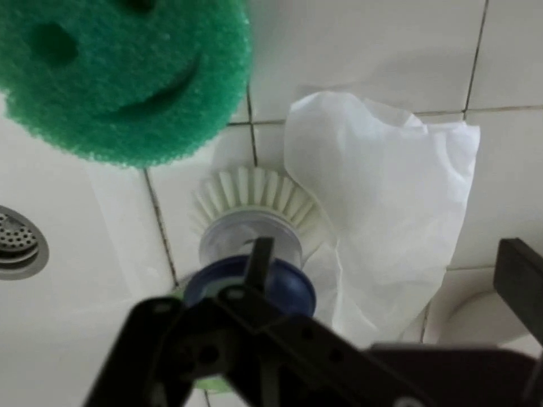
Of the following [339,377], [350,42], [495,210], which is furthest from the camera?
[495,210]

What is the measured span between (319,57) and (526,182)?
144mm

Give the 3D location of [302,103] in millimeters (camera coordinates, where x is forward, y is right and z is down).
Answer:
(205, 16, -50)

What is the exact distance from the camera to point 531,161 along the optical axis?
22.4 centimetres

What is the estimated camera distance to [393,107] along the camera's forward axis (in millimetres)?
207

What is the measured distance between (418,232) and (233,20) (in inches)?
6.13

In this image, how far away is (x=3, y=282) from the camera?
54.1 centimetres

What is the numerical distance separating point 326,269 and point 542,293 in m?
0.146

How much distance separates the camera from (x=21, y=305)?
557mm

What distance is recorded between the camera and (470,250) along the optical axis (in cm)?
25.9

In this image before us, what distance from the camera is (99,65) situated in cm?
15.5

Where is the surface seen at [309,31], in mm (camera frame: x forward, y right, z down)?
(187, 17, -78)

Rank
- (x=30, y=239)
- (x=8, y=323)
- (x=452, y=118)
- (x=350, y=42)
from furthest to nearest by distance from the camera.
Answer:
(x=8, y=323), (x=30, y=239), (x=452, y=118), (x=350, y=42)

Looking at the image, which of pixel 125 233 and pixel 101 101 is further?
pixel 125 233

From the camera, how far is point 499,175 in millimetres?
229

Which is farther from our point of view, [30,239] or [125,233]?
[30,239]

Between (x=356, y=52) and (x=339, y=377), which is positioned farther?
(x=356, y=52)

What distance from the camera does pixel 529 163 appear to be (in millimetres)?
225

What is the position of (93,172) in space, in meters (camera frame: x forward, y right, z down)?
(0.224, -0.091, -0.016)

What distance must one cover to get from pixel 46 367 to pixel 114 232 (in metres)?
0.457

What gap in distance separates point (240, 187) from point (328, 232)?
0.060 meters

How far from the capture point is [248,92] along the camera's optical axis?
20.2cm

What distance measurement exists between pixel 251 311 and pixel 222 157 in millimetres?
126
